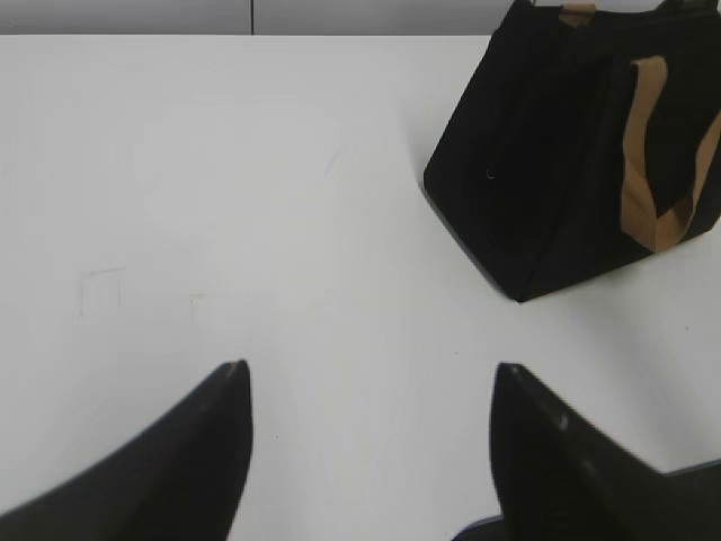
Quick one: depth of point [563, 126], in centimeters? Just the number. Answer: 32.1
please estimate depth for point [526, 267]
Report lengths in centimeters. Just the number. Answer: 38.2
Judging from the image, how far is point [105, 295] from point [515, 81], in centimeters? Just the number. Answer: 29.8
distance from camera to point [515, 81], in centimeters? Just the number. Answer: 33.9
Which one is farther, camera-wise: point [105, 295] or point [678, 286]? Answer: point [678, 286]
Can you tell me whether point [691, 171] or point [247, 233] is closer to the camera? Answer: point [691, 171]
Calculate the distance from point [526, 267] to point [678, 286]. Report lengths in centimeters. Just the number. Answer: 14.9
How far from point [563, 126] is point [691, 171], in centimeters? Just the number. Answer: 11.1
